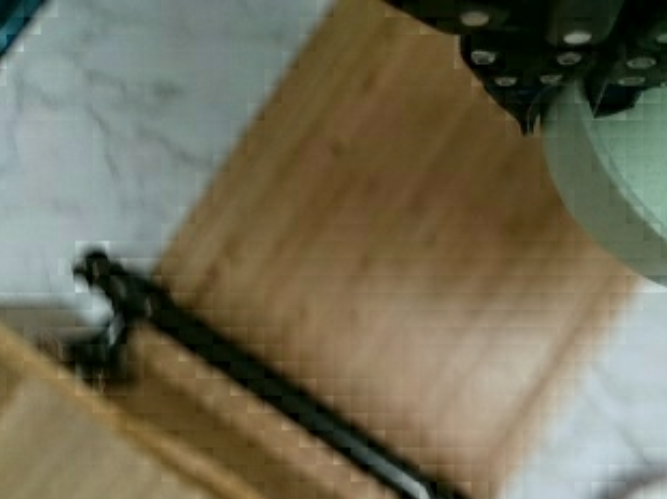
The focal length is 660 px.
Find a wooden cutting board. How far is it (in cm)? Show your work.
Pixel: (381, 252)
Opposite edges: (252, 127), (589, 356)
Size in the image = sqrt((589 - 252)^2 + (356 - 127)^2) = 407 px
Real size ≈ 28.5 cm
Depth = focal length * real size / size in the image = 660 * 28.5 / 407 = 46.2 cm
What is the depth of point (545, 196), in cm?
46.0
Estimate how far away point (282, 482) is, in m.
0.421
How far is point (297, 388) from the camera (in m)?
0.398
